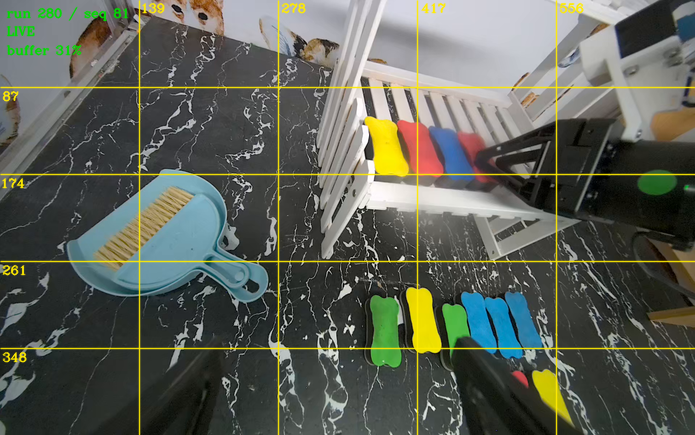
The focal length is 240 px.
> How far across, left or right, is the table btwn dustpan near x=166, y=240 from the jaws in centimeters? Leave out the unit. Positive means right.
-19.3
